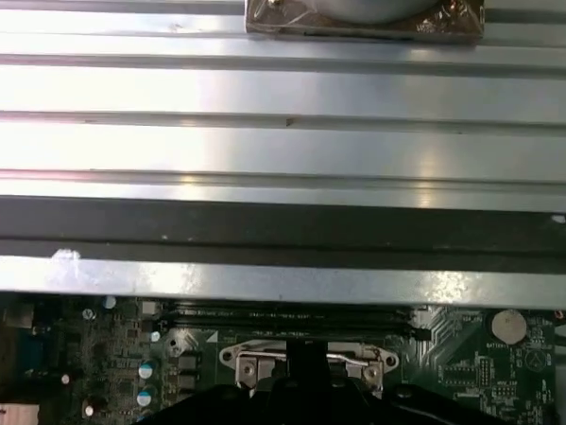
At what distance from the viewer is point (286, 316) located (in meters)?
0.215

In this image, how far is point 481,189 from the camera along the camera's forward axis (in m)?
0.245

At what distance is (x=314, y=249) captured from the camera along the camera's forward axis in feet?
0.233

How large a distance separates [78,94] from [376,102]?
0.200 m

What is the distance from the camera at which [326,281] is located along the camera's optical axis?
0.071m

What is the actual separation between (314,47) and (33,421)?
269 mm

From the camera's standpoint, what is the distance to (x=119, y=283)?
72 mm

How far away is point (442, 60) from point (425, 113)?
0.128 feet

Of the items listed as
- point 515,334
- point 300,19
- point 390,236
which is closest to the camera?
point 390,236

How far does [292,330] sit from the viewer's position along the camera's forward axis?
0.215m

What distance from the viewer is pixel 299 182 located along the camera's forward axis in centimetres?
24.9

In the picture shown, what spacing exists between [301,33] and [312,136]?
7.0 cm

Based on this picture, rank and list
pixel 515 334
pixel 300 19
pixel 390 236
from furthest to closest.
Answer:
pixel 300 19
pixel 515 334
pixel 390 236

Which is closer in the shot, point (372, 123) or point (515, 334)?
point (515, 334)

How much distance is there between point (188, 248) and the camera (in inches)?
2.81

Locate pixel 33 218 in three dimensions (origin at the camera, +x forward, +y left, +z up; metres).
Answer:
(0.072, 0.048, -0.001)

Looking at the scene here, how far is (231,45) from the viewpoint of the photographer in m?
0.255

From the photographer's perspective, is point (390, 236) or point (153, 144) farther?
point (153, 144)

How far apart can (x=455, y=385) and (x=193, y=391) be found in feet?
0.491

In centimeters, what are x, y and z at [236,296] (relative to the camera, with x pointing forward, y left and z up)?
(7.2, 0.9, -1.6)

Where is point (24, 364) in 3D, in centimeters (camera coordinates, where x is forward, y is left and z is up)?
(20.5, 14.3, -8.4)

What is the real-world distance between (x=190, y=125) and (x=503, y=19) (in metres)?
0.225

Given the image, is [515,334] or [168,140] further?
[168,140]
